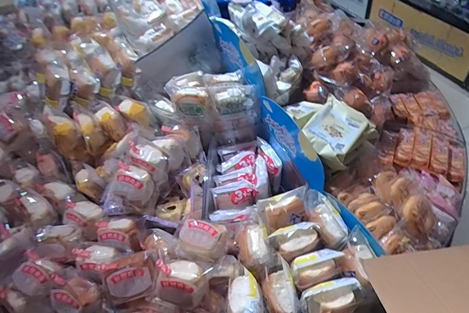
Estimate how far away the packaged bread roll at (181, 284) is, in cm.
57.3
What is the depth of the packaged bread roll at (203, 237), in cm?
62.2
